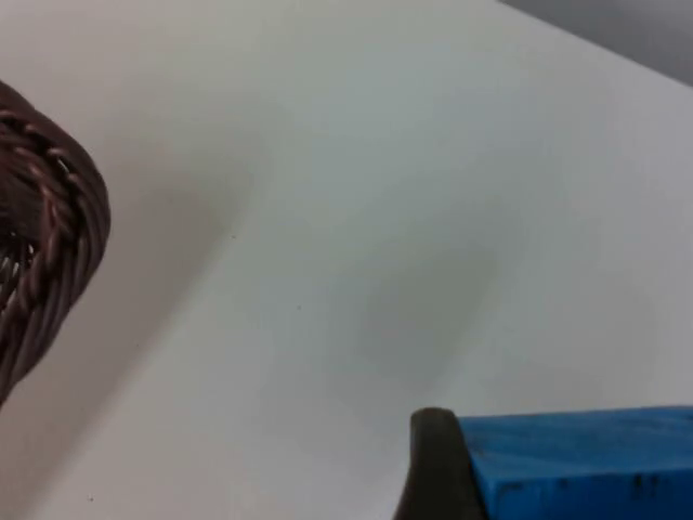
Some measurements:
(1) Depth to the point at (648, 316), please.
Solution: 371 millimetres
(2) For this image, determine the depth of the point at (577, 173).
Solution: 398 millimetres
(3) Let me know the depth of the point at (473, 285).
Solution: 376 millimetres
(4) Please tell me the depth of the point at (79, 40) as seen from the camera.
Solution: 424 millimetres
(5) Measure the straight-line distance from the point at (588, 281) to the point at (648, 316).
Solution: 37 millimetres
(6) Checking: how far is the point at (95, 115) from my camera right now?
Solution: 408 millimetres
